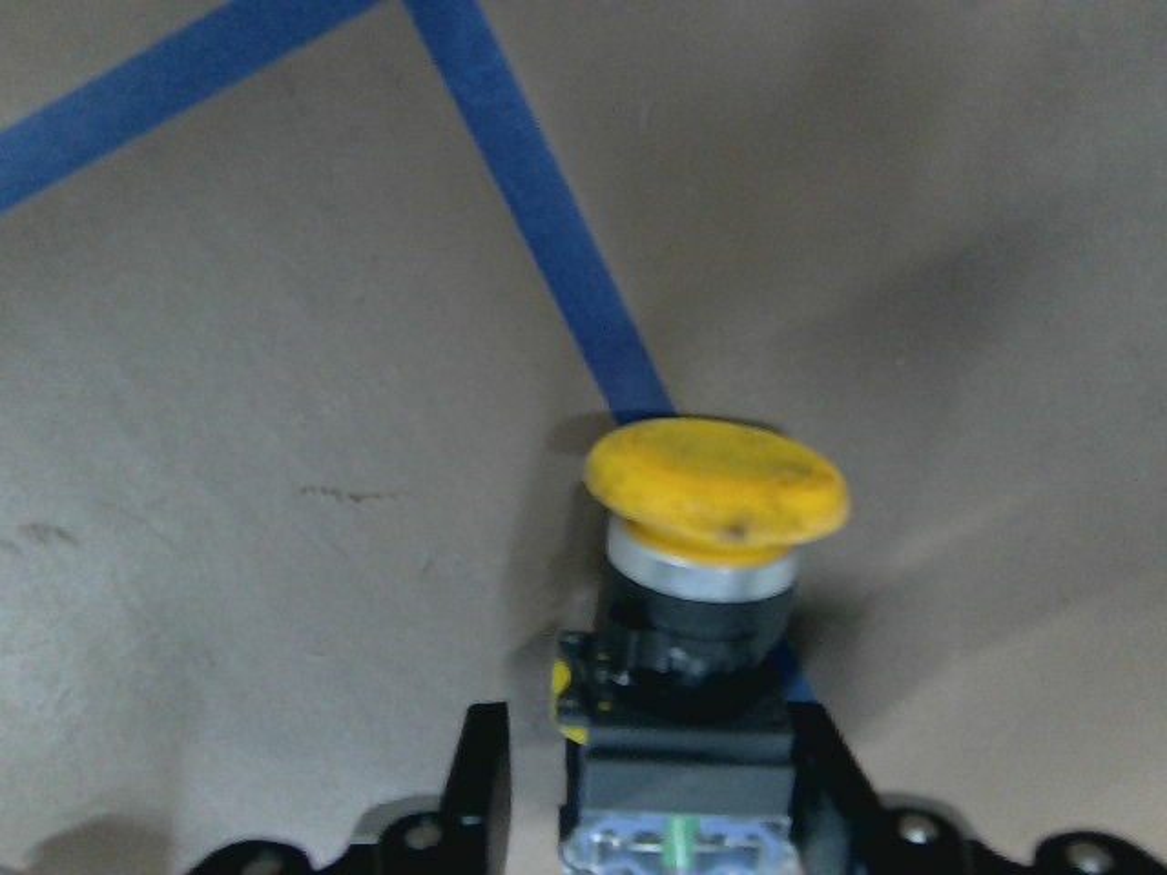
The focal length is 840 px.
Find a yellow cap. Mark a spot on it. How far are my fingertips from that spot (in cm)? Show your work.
Where the fingertips would meet: pixel (653, 743), depth ≈ 16.0 cm
Yellow cap: pixel (706, 491), depth ≈ 11.6 cm
Forward = object depth - fingertip depth = 11.6 - 16.0 = -4.4 cm
Right of the fingertips ≈ 0.4 cm
Down from the fingertips ≈ -5.1 cm
Total distance = sqrt(forward^2 + right^2 + down^2) = sqrt((-4.4)^2 + 0.4^2 + (-5.1)^2) = 6.7 cm
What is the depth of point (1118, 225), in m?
0.14
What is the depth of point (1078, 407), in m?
0.15
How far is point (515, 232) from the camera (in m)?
0.14
